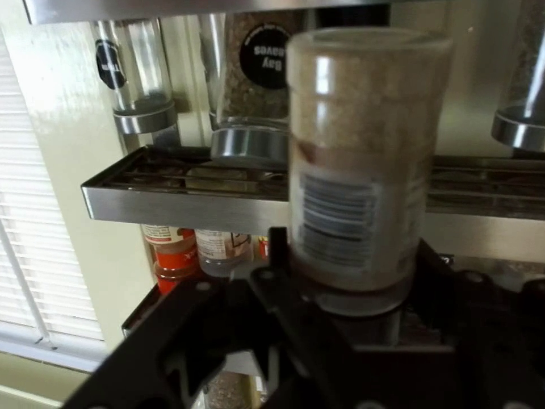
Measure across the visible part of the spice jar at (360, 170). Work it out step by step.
True span ≈ 4.0 cm
Endpoints: (290, 169), (429, 172)
Span in pixels = √((429 − 290)² + (172 − 169)²) = 139 px
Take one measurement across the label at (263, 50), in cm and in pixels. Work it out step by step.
True span ≈ 3.0 cm
Endpoints: (261, 85), (266, 23)
Span in pixels = √((266 − 261)² + (85 − 23)²) = 62 px
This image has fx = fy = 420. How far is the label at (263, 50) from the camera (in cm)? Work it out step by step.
Depth = focal length × true span ÷ span in pixels = 420 × 3.0 ÷ 62 = 20.3 cm
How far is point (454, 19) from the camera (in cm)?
24.4
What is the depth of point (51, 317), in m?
0.652
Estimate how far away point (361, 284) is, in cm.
13.0
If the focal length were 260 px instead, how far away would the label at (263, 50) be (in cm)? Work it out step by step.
Depth = focal length × true span ÷ span in pixels = 260 × 3.0 ÷ 62 = 12.6 cm
